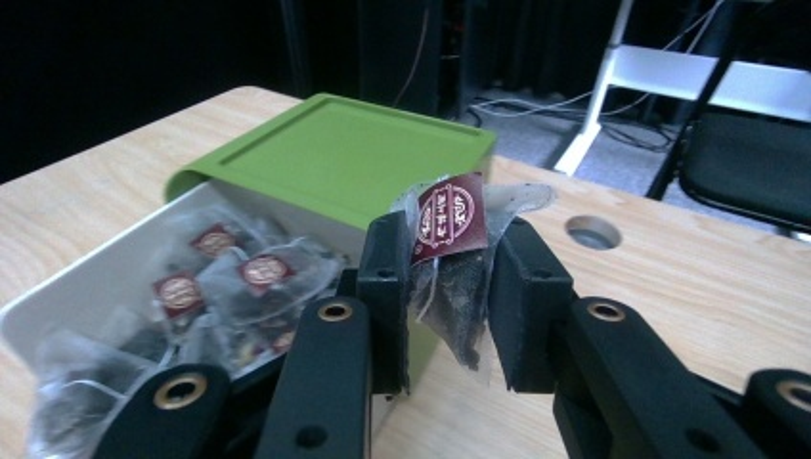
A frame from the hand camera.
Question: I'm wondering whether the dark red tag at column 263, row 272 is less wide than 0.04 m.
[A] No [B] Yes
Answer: B

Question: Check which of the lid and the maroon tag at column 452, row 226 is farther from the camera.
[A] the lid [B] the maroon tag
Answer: A

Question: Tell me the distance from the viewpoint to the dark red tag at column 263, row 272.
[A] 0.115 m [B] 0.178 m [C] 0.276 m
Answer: B

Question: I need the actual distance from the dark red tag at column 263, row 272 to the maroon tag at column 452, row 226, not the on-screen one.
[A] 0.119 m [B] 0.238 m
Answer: A

